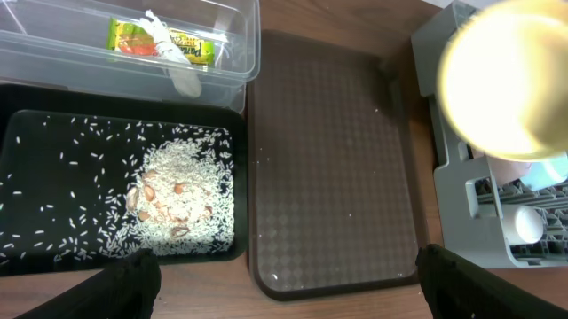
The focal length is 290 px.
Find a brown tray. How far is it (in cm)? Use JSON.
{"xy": [338, 225], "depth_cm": 42.4}
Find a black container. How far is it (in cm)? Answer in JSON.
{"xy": [24, 98], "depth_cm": 30.7}
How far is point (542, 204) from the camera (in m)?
0.55
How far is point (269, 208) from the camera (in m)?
0.39
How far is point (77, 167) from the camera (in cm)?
32.2
